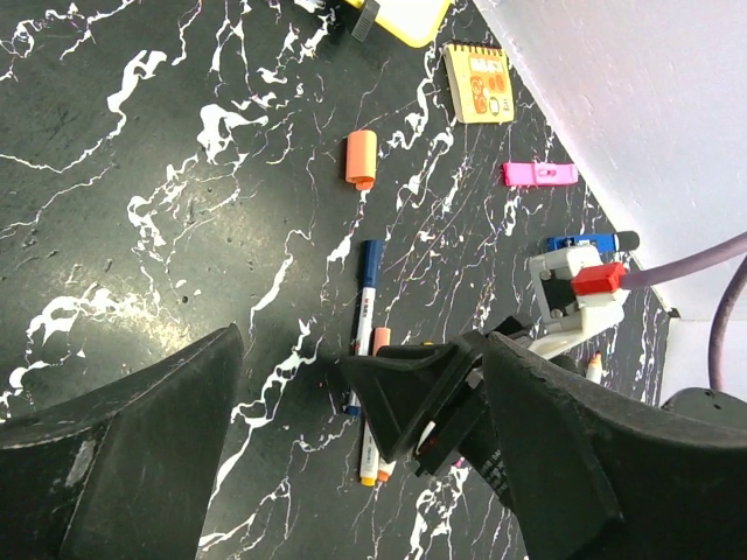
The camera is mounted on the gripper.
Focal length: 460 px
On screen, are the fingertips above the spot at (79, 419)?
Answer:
Yes.
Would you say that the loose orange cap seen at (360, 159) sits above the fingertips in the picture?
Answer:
Yes.
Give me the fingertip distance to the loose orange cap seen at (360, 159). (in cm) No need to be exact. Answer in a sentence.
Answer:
Measured at the fingertips, my distance to the loose orange cap seen at (360, 159) is 24 cm.
